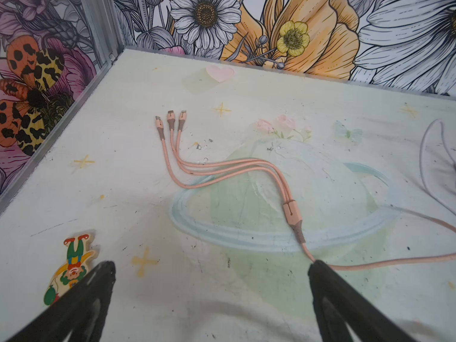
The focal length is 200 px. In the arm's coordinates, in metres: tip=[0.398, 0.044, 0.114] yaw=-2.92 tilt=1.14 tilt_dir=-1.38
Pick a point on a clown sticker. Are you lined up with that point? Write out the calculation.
Clown sticker: at (70, 273)
Where the gripper would land if lowered straight down: (203, 300)
Gap right in the picture ≈ -0.112 m
Gap up in the picture ≈ 0.017 m
Picture right, in the arm's axes = (cos(yaw), sin(yaw)) = (cos(-2.92), sin(-2.92)) = (-0.976, -0.220)
Picture up, in the arm's axes = (-sin(yaw), cos(yaw)) = (0.220, -0.976)
Move = gap right · picture right + gap up · picture up = -0.112 · (-0.976, -0.220) + 0.017 · (0.220, -0.976) = (0.113, 0.008) m
Goal = tip + move = (0.398, 0.044) + (0.113, 0.008) = (0.511, 0.052) m
Length of the move = √(0.113² + 0.008²) = 0.113 m
Lined up (within 0.02 m)? 0.113 ≥ 0.02, so no
